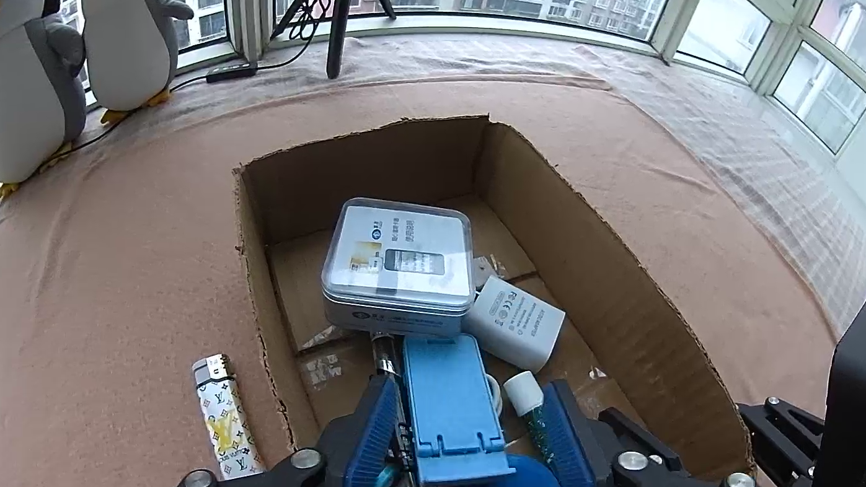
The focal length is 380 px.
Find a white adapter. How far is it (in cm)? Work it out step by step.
Pixel: (514, 320)
Edges: (497, 356), (529, 294)
Span in the image = sqrt((529 - 497)^2 + (356 - 294)^2) = 70 px
Real span: about 3.7 cm
Depth = focal length * real span / span in the image = 380 * 3.7 / 70 = 20.1 cm
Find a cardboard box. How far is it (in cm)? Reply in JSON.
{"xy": [623, 258], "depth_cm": 18.9}
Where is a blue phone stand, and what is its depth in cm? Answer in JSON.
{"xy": [449, 401], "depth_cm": 15.7}
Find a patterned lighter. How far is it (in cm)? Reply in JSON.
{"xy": [222, 419], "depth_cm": 14.7}
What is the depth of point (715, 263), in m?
0.299
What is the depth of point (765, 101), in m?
0.985
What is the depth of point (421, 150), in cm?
22.8
